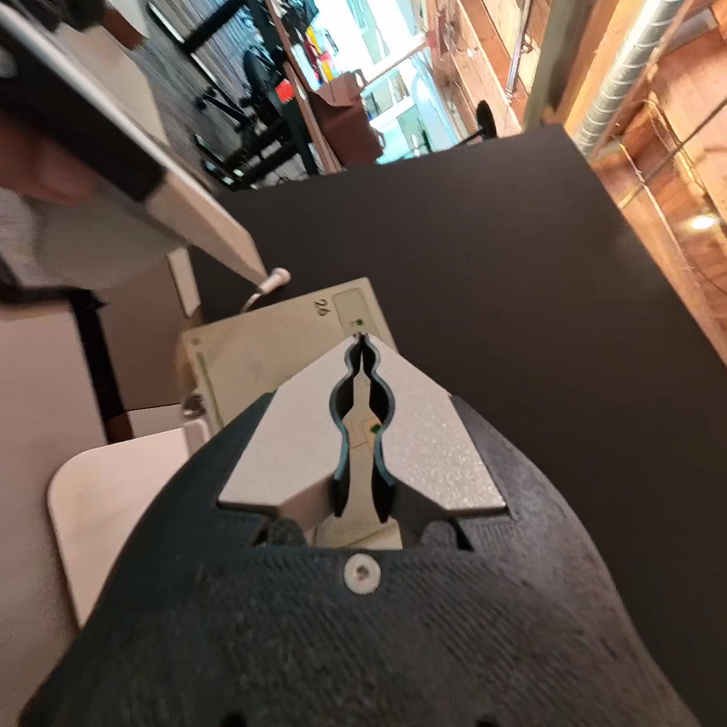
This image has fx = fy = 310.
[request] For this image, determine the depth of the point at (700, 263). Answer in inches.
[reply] 119.5 in
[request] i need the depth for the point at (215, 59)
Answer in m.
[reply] 2.698 m
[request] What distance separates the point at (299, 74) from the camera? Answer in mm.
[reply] 1671 mm
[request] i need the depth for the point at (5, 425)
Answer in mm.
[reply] 191 mm
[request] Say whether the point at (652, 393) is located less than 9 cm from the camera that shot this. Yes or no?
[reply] no
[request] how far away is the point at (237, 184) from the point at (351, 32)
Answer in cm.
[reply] 416.4 cm
